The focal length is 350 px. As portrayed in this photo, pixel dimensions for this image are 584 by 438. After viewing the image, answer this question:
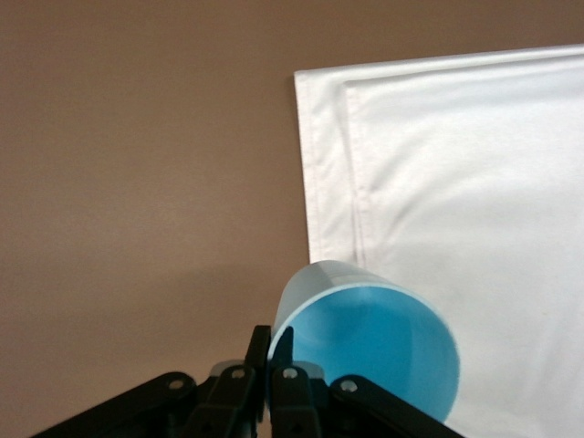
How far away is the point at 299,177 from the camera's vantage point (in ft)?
1.080

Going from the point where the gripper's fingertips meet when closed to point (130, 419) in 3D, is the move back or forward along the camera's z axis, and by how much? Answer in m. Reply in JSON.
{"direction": "back", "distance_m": 0.070}

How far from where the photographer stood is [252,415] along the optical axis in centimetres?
11.5

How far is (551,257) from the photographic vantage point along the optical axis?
327 mm

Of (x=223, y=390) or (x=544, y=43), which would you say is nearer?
(x=223, y=390)

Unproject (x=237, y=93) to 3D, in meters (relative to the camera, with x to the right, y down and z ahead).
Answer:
(-0.053, -0.120, 0.328)

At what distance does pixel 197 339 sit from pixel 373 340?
0.626 feet

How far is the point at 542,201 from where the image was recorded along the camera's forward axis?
0.326 metres

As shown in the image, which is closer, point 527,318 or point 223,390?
point 223,390

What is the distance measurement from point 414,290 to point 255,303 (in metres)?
0.148

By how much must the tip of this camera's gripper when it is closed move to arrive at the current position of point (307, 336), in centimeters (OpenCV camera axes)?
(1.8, 0.7, 5.2)

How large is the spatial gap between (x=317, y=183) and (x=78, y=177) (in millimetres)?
223

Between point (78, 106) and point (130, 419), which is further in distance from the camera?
point (78, 106)

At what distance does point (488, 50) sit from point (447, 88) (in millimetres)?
54

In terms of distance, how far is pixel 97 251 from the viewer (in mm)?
330

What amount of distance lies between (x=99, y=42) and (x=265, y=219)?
0.227 m

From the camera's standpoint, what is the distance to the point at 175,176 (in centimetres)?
32.9

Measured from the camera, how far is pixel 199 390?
116 mm

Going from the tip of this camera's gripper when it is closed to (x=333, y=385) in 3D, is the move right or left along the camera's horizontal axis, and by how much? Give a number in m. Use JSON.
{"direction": "right", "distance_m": 0.023}

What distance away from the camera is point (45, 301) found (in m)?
0.330

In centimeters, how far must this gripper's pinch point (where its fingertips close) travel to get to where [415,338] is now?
7.1

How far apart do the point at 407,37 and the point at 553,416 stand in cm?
37.8

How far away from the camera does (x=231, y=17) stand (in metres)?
0.327

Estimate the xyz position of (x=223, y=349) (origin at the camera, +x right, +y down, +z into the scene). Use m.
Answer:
(-0.067, 0.119, 0.330)

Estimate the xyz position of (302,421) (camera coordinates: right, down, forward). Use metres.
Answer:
(0.002, 0.049, 0.088)
